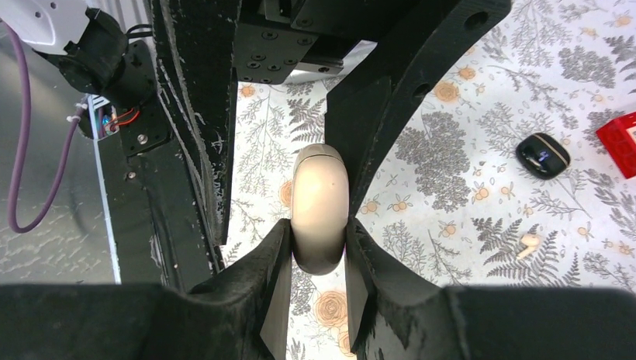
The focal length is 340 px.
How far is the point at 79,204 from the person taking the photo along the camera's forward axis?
0.477 m

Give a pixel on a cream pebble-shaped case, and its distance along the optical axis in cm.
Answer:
(319, 208), 12.3 cm

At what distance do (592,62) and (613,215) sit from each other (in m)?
0.198

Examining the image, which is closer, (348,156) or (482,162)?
(348,156)

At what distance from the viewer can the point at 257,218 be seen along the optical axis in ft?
1.407

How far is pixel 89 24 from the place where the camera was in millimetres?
386

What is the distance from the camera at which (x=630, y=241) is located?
0.352 meters

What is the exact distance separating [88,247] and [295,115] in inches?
13.16

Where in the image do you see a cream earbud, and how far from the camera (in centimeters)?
[529, 243], 36.4 centimeters

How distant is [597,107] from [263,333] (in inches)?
19.66

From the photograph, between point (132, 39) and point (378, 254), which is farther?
point (132, 39)

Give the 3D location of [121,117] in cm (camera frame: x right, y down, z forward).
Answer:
(-29.5, -9.4, 50.3)

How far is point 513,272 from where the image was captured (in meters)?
0.362

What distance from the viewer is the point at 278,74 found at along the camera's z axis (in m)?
0.166

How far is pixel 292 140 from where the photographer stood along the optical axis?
456 millimetres

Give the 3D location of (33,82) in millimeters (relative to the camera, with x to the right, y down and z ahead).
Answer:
(-480, -164, 566)

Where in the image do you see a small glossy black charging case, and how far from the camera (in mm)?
(543,155), 375 mm

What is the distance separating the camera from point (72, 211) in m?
0.475

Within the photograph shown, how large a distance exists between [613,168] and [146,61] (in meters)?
0.650

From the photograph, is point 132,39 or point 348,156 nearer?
point 348,156
